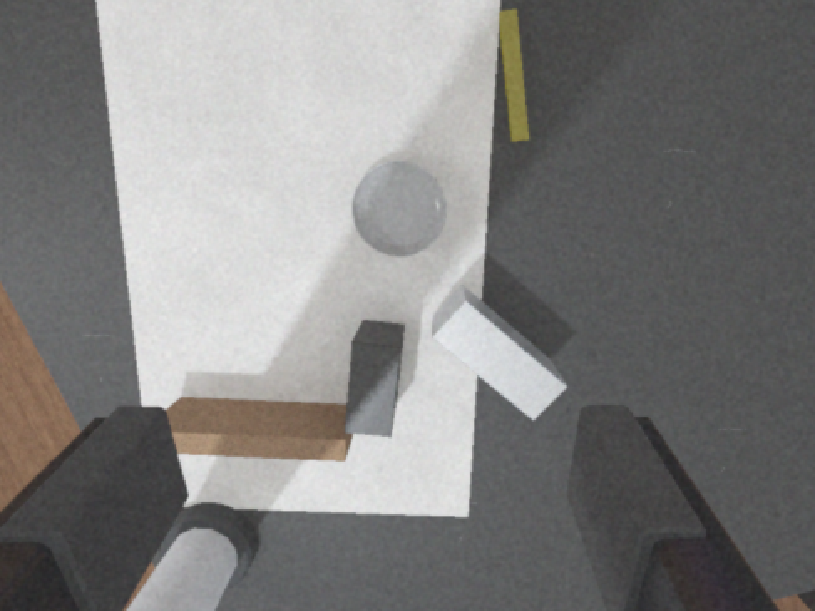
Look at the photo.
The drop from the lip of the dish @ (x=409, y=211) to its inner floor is 0.010m.
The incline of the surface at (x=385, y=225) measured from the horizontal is 0°.
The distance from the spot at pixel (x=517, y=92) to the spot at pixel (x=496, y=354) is 0.207m.
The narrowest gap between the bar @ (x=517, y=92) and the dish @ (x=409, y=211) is 0.069m.
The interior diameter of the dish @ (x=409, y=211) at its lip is 0.077m.
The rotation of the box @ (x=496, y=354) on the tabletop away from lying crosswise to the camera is 40°.
